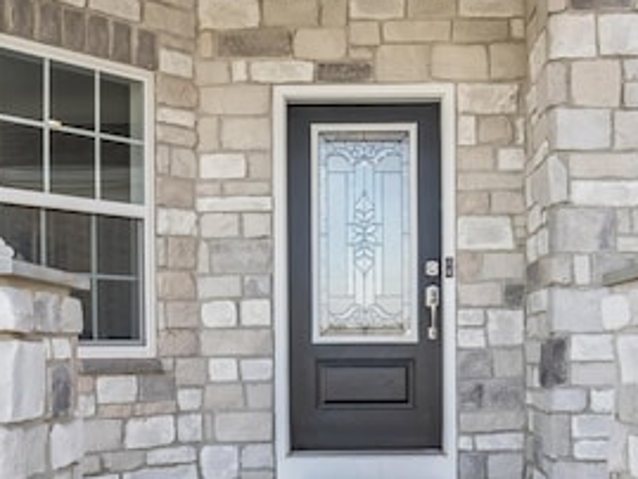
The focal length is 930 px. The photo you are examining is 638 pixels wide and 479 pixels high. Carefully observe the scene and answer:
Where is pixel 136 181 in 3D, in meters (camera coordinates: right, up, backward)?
(-0.86, 0.26, -4.48)

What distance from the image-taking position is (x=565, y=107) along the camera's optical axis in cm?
398

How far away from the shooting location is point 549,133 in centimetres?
401

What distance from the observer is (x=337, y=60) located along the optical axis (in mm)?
4598

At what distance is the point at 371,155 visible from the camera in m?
4.68

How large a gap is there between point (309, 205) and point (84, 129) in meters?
1.11

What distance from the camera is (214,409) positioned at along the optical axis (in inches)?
176

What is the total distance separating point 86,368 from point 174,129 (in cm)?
122

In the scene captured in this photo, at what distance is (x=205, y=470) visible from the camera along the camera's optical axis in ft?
14.5

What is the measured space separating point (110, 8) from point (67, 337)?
2.25 m

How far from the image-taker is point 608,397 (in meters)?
3.83

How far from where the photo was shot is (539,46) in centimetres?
420

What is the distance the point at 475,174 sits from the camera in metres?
4.50

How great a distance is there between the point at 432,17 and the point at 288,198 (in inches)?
43.6

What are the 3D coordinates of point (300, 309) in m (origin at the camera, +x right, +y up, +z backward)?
(-0.09, -0.35, -4.60)

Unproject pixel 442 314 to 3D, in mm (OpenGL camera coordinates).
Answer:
(607, -371, -4510)

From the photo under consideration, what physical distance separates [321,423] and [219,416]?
0.51 metres

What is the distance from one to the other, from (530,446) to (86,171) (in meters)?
2.43
